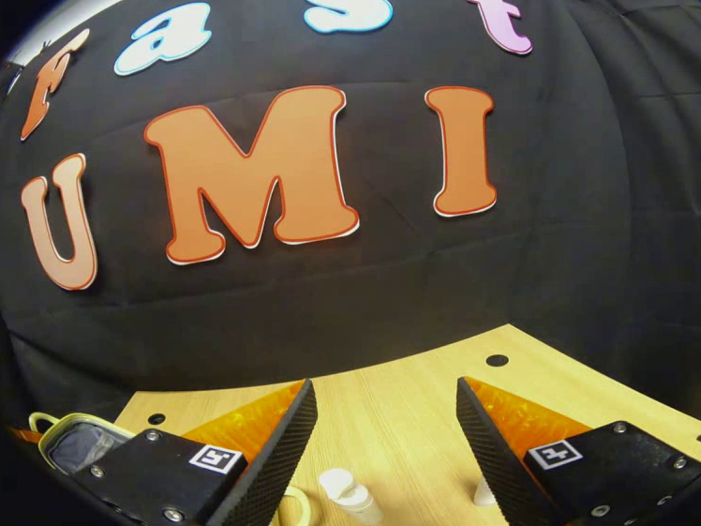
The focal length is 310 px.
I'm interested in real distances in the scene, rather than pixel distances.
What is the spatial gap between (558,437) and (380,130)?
0.560 m

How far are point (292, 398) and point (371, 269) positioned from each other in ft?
1.576

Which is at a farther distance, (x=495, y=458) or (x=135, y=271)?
(x=135, y=271)

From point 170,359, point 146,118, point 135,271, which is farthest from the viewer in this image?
point 170,359

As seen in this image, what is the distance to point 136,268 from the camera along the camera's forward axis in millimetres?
496

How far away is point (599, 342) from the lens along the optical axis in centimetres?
70.4

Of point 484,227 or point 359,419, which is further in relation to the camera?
point 484,227

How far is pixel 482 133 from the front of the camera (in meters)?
0.561

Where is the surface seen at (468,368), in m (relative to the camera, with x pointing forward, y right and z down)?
(0.631, 0.270, 0.286)

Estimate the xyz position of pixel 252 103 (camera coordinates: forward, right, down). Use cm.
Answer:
(43.4, -17.7, -30.7)

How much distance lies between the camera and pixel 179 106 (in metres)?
0.399

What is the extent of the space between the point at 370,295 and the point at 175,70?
65.6 cm

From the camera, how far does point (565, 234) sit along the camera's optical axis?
2.229ft

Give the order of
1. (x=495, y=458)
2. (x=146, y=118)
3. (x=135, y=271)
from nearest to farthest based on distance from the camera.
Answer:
1. (x=495, y=458)
2. (x=146, y=118)
3. (x=135, y=271)

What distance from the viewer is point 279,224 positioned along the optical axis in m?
0.517

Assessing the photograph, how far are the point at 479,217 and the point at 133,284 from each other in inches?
30.29

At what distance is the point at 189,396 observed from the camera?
0.668 metres

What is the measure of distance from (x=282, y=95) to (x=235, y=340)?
56.1cm

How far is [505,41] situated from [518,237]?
1.971 ft

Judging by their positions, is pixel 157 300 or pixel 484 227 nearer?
pixel 157 300

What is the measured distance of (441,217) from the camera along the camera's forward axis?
0.597 m

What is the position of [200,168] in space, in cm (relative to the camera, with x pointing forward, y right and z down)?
(44.9, -26.2, -18.0)

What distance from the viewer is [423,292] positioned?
654mm
